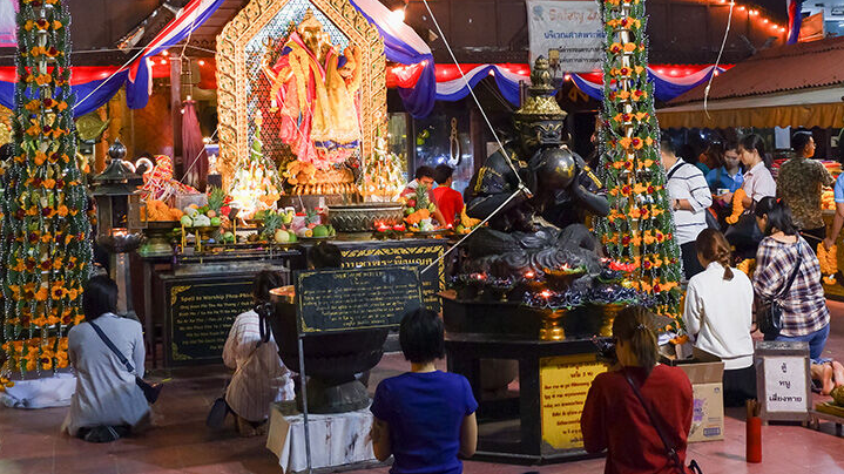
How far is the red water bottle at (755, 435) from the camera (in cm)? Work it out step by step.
Edge pixels: (754, 399), (754, 463)
Physical span ≈ 35.7 cm
Span in the image = 463 − 399 = 64 px
Focal length ≈ 1060 px
Distance = focal length × physical span ÷ span in the image = 1060 × 35.7 ÷ 64 = 591.3 cm
